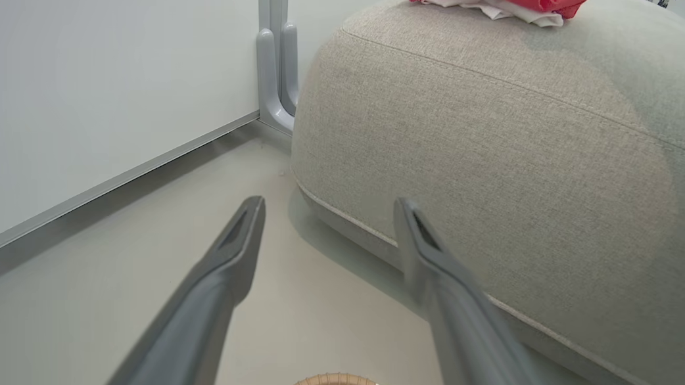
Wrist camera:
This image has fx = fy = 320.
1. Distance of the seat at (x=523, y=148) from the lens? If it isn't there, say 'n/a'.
28.0 cm
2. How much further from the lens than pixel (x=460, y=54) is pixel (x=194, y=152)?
35.5 cm
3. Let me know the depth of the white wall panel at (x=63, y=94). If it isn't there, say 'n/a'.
35.7 cm
